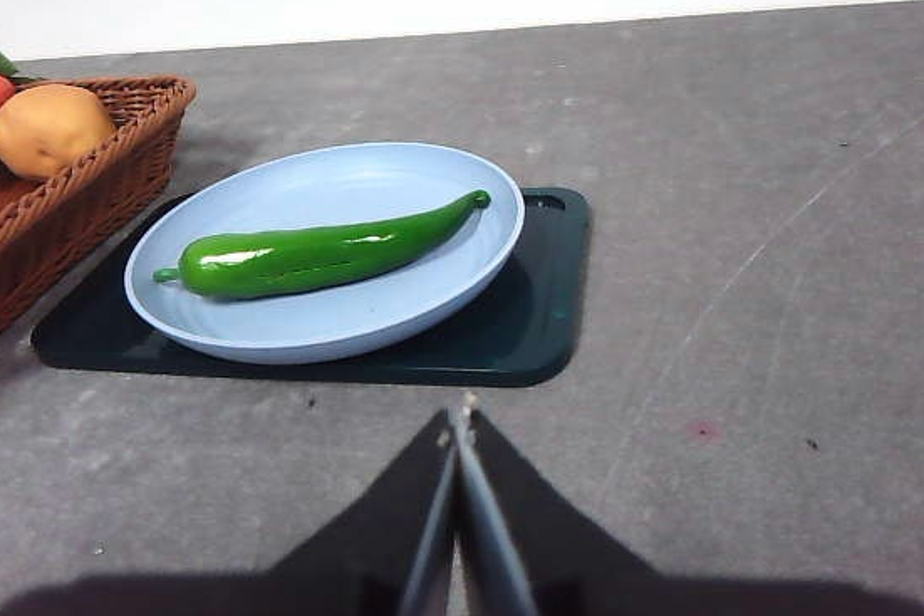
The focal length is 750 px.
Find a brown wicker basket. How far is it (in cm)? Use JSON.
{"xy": [10, 244], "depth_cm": 36.7}
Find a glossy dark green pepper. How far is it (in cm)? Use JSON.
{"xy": [317, 252], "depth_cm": 36.6}
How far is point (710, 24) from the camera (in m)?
0.647
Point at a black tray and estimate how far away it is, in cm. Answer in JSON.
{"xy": [539, 318], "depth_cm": 34.2}
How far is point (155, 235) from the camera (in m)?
0.396
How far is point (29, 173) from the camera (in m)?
0.484
